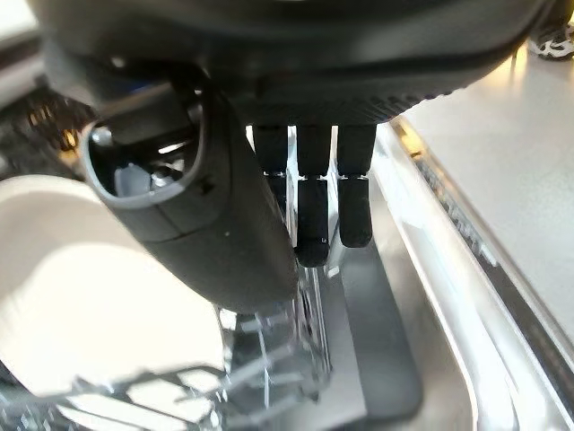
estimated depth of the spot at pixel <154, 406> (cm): 19.3
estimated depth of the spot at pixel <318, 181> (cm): 13.8
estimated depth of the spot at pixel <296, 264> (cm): 10.9
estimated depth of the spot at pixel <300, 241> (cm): 13.6
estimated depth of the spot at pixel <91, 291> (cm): 21.5
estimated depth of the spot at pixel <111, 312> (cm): 21.4
